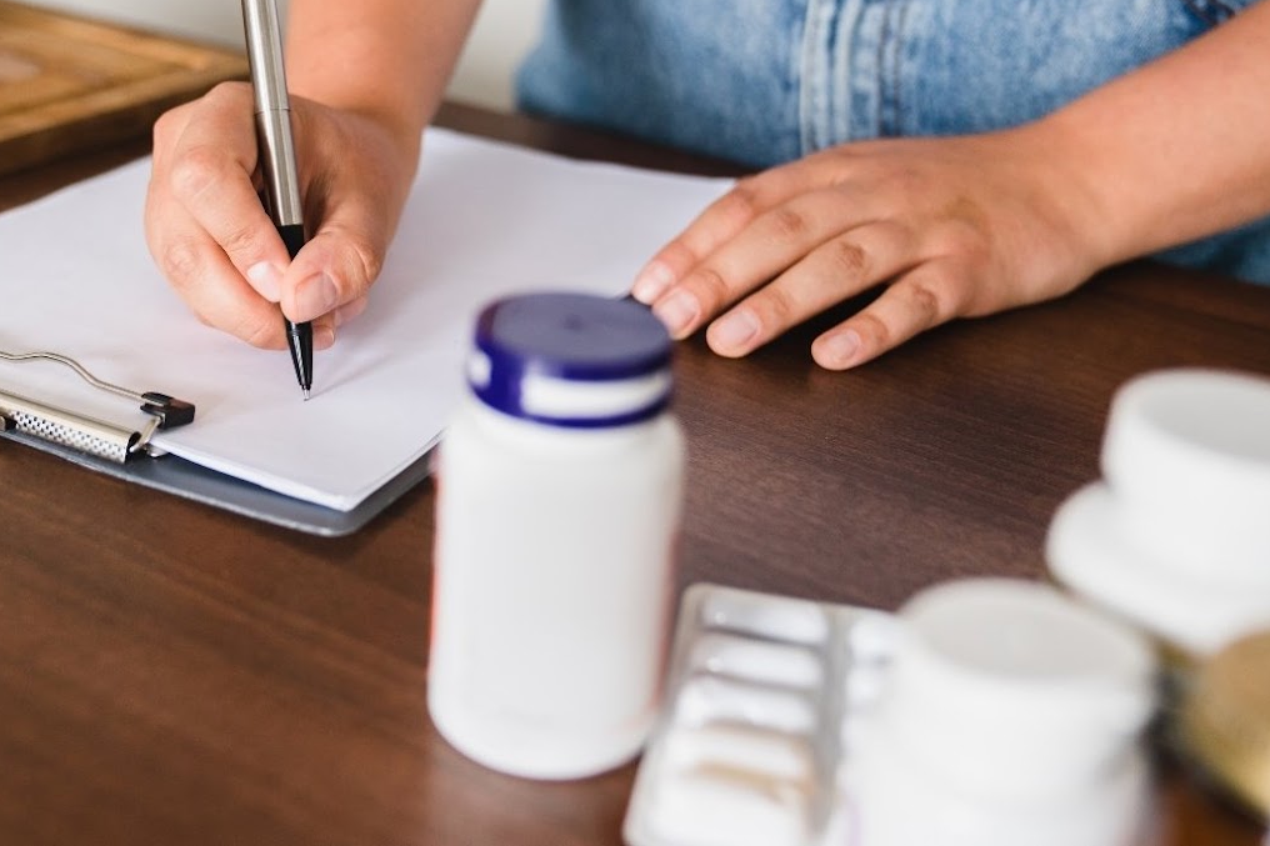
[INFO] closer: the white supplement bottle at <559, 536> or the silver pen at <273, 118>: white supplement bottle
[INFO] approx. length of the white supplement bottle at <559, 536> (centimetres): 10.2
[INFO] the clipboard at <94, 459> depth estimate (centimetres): 64.1
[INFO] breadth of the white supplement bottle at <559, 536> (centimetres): 5.0
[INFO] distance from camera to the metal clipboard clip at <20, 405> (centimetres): 64.8
